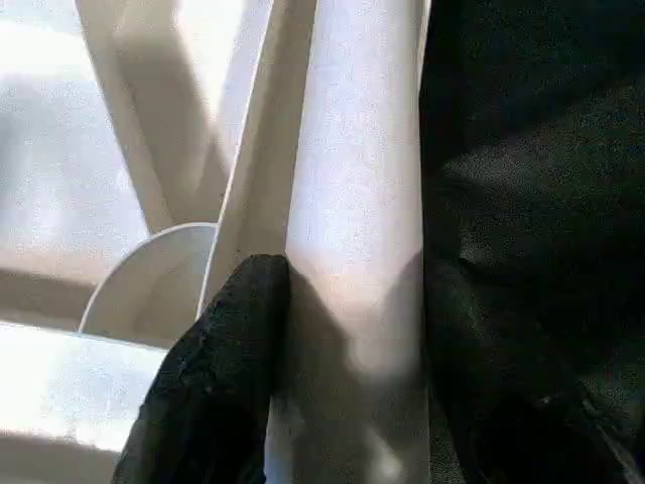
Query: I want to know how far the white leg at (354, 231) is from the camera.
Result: ~9.8 centimeters
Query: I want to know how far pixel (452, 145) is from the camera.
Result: ~17.3 centimeters
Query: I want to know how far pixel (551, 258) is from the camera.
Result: ~16.3 centimeters
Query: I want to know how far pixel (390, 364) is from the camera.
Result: ~9.0 centimeters
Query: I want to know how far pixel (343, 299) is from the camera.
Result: ~9.2 centimeters
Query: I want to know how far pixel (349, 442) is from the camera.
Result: ~8.5 centimeters
